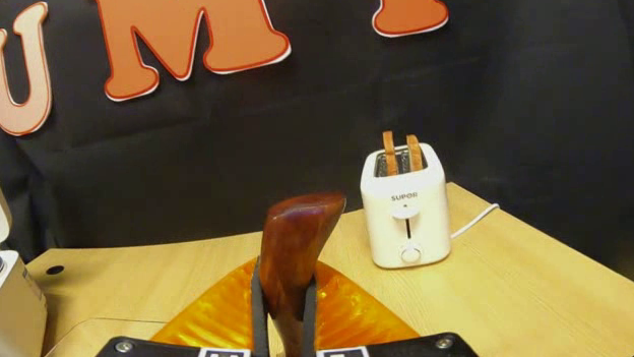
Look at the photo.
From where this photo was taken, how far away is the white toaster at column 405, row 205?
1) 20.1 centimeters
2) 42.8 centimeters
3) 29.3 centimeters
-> 2)
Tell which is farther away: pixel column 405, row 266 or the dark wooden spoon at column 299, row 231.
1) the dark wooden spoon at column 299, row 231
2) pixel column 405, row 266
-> 2)
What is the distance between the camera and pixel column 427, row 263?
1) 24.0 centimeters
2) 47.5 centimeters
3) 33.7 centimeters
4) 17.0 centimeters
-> 2)
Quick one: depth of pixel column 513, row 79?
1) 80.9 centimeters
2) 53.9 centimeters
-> 2)
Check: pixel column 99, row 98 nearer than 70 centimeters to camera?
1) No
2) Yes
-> 2)
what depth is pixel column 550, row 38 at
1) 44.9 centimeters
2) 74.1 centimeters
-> 1)
